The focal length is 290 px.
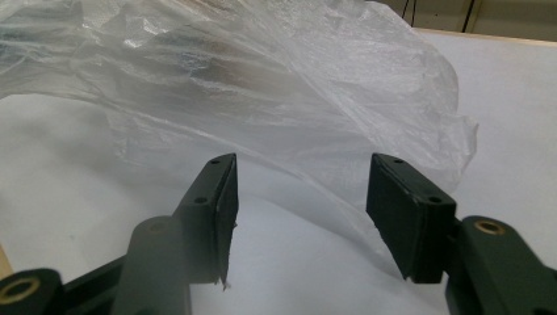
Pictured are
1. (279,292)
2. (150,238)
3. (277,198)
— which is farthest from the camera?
(277,198)

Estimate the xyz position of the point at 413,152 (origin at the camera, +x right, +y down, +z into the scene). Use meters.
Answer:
(0.064, -0.002, 0.135)

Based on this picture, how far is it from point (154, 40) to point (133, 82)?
1.26 inches

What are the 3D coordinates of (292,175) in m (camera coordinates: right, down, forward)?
(0.011, 0.014, 0.225)

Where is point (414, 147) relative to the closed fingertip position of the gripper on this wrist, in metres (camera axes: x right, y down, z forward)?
(0.056, -0.011, 0.022)

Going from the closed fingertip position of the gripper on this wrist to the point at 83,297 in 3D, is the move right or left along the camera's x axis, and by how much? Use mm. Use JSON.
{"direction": "left", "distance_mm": 49}

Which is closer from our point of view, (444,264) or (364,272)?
(444,264)

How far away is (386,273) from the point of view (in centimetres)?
16.0

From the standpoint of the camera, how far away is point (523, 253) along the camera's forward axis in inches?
2.27

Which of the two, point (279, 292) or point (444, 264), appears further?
point (279, 292)

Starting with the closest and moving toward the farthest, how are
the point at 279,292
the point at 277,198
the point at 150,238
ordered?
the point at 150,238 < the point at 279,292 < the point at 277,198

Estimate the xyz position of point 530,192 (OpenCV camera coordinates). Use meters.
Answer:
(0.167, 0.023, 0.188)

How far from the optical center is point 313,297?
6.14 inches

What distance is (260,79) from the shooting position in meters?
0.169

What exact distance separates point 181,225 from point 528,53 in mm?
423

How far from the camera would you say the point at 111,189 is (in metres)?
0.241

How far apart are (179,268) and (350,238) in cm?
14.3

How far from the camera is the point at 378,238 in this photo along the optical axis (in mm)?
176

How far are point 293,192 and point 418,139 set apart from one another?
10.1cm

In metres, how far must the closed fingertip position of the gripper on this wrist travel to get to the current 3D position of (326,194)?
0.097

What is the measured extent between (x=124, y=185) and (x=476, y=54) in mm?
407

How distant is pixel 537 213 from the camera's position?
176mm

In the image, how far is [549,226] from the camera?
0.553ft

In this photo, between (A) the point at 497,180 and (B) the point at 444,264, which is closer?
(B) the point at 444,264

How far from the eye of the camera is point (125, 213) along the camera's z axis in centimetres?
21.9

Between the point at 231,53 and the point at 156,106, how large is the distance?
0.065 meters

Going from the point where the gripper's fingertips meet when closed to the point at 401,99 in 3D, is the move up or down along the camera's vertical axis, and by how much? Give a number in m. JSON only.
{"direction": "up", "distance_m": 0.036}
